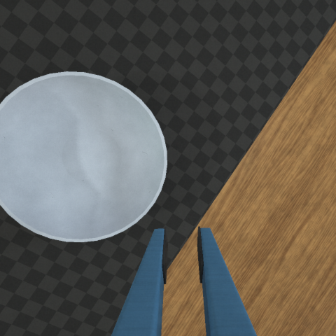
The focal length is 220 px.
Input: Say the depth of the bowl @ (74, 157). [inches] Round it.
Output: It's roughly 10in from the lens.
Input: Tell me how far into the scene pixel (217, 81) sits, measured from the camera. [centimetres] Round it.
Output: 27cm.
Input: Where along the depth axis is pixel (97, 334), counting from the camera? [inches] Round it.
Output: It's 11in away.
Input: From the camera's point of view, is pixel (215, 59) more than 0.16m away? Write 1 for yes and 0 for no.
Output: 1
